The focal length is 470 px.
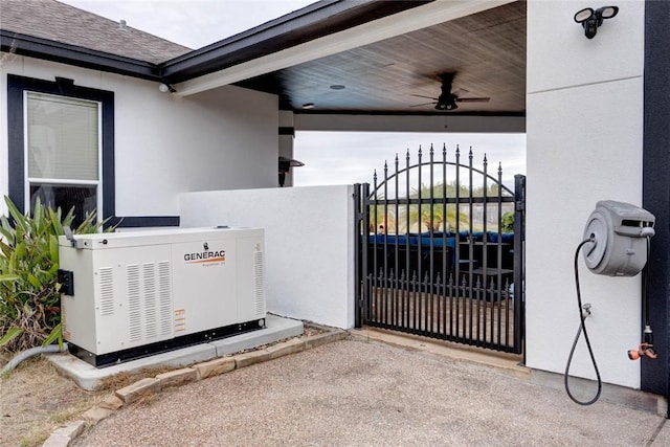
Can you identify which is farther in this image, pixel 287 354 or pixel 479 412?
pixel 287 354

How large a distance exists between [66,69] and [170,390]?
4152 mm

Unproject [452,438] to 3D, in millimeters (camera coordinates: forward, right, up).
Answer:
(2748, 693, -1264)

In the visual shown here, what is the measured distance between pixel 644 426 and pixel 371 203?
2.84m

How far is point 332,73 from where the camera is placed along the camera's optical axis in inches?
266

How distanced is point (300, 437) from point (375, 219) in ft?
7.99

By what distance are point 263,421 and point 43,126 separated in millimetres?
4405

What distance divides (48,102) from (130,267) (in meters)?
2.92

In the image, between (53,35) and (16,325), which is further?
(53,35)

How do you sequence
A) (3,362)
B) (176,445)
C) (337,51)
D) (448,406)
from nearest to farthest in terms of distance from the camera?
(176,445)
(448,406)
(3,362)
(337,51)

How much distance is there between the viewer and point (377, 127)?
432 inches

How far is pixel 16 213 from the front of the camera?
4.45 metres

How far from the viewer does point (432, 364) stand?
4016mm

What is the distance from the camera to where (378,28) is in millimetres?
4402

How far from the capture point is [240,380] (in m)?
3.70

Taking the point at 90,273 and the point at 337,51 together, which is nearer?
the point at 90,273

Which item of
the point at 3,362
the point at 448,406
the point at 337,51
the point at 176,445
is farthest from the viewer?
the point at 337,51

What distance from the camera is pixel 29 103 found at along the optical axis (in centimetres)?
523

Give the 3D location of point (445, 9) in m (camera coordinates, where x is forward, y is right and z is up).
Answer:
(3.95, 0.94, 1.81)

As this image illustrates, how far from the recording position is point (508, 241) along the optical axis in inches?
251

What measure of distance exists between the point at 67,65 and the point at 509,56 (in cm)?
549

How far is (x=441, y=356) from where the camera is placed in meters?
4.10

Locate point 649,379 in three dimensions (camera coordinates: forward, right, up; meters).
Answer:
(3.03, 2.04, -1.01)
